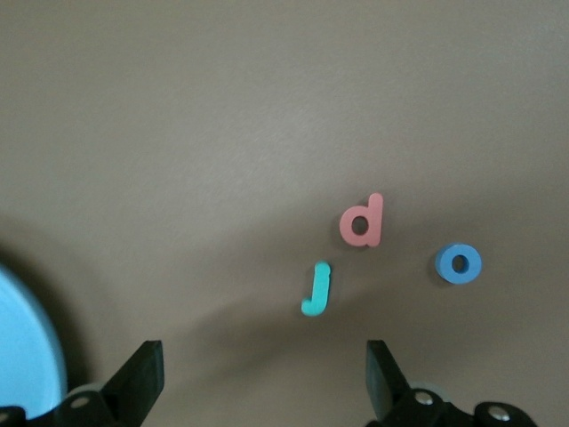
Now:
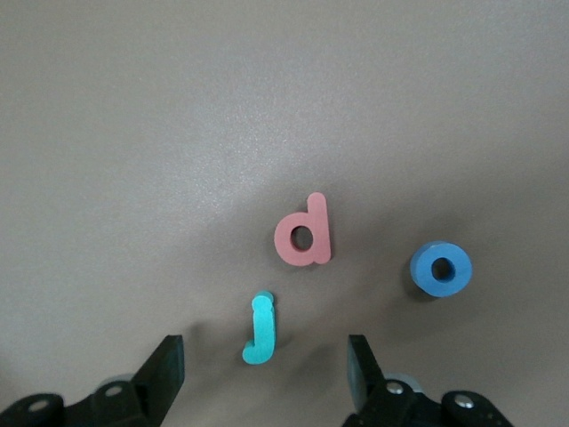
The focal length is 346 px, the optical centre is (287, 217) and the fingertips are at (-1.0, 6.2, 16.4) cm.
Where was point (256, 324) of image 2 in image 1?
[315, 285]
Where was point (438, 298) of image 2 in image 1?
[454, 284]
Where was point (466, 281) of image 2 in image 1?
[476, 274]
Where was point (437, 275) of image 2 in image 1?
[455, 267]
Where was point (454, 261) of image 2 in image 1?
[469, 258]
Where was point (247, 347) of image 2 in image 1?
[305, 302]
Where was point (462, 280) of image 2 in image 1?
[473, 273]
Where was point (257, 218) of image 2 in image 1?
[327, 206]
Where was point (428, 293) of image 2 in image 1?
[447, 280]
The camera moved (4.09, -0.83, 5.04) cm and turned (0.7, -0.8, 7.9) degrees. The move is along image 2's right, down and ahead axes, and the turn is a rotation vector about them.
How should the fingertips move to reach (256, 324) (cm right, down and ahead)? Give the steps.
In image 1: (315, 285)
Lens distortion: small
Corrected for the turn = (315, 285) rotated by (-0.7, 0.8, -7.9) degrees = (329, 285)
Shift in x = 329 - 256 = 73 px
Pixels from centre = 329 - 287 = 42 px
Depth = (focal length * move right - pixels from centre * move ahead) / shift = (346 * 4.09 - 42 * 5.04) / 73 = (1415.14 - 211.68) / 73 = 1203.46 / 73 = 16.5 cm
Right of the camera = (x - centre x) * depth / focal length = (256 - 287) * 16.5 / 346 = -1.5 cm
Down from the camera = (y - centre y) * depth / focal length = (324 - 217) * 16.5 / 346 = 5.1 cm
Offset = (right, down, depth) - fingertips = (-1.5, 5.1, 16.5) - (-1.0, 6.2, 16.4) = (-0.5, -1.1, 0.1) cm
Between the fingers? maybe
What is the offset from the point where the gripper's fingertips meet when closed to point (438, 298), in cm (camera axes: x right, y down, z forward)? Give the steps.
In image 1: (454, 284)
Lens distortion: small
Corrected for the turn = (454, 284) rotated by (-0.7, 0.8, -7.9) degrees = (468, 265)
Shift in y = 265 - 298 = -33 px
Pixels from centre = 265 - 217 = 48 px
Depth = (focal length * move down - pixels from centre * move ahead) / shift = (346 * (-0.83) - 48 * 5.04) / (-33) = (-287.18 - 241.92) / (-33) = -529.1 / (-33) = 16.0 cm
Right of the camera = (x - centre x) * depth / focal length = (438 - 287) * 16.0 / 346 = 7.0 cm
Down from the camera = (y - centre y) * depth / focal length = (298 - 217) * 16.0 / 346 = 3.7 cm
Offset = (right, down, depth) - fingertips = (7.0, 3.7, 16.0) - (-1.0, 6.2, 16.4) = (8.0, -2.5, -0.4) cm
Between the fingers? no
